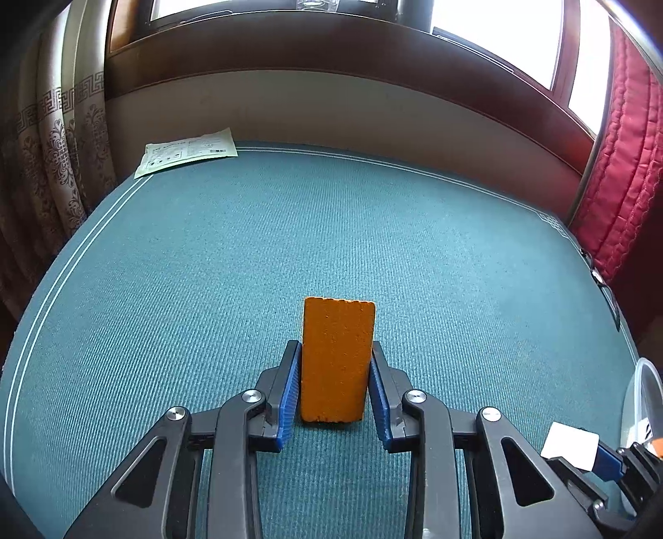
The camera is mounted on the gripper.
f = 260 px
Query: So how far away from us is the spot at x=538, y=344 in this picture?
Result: 6.3 in.
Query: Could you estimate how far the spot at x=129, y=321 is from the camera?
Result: 4.9 in.
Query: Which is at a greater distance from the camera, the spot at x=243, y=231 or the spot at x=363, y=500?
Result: The spot at x=243, y=231.
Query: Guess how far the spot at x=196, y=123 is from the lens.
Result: 13.4 in.
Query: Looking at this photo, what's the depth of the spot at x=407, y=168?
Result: 13.2 in.
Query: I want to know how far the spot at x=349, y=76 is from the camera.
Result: 11.9 in.
